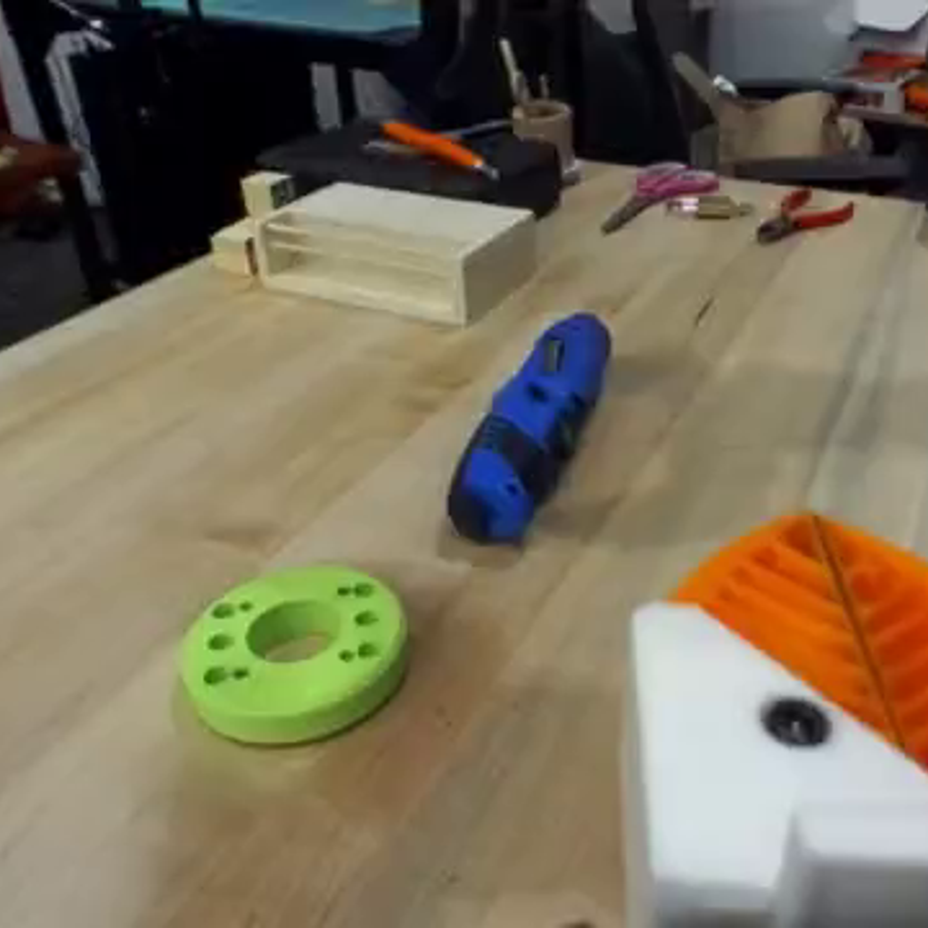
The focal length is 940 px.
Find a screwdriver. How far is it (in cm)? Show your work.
Position in the image: (532, 424)
Opposite edges: (491, 406), (576, 449)
Size in the image = sqrt((576 - 491)**2 + (449 - 406)**2) = 95 px
True size ~ 5.0 cm
Distance from the camera = focal length * true size / size in the image = 940 * 5.0 / 95 = 49.5 cm
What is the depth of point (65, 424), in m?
0.556
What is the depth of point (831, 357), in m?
0.632
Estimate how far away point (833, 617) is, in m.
0.136
